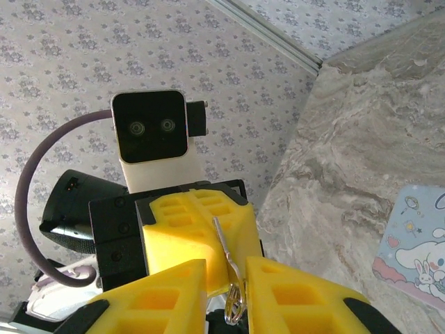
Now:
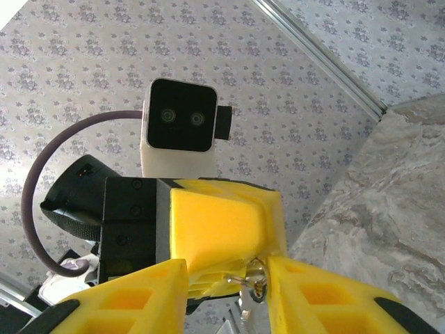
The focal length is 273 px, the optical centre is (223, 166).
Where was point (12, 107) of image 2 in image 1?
out of view
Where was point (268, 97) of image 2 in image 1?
[209, 73]
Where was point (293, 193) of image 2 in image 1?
[252, 159]
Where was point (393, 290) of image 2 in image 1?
[346, 229]
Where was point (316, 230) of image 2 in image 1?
[278, 190]
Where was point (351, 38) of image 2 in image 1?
[276, 0]
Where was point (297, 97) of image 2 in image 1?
[237, 66]
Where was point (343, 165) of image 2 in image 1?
[293, 124]
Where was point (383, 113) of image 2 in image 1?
[319, 67]
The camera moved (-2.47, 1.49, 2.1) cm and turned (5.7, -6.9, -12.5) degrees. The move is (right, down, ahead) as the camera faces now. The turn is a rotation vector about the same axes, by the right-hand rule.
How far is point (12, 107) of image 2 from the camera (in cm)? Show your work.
In image 1: out of view, so can't triangulate
Depth ≈ 66.0 cm
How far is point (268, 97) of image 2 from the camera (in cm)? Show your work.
In image 1: (209, 73)
Lens distortion: small
Without the rotation = (209, 73) rotated by (-5.7, 6.9, 12.5) degrees = (259, 105)
Parallax in x = 259 - 268 = -9 px, too small to triangulate
Depth ≈ 78.5 cm
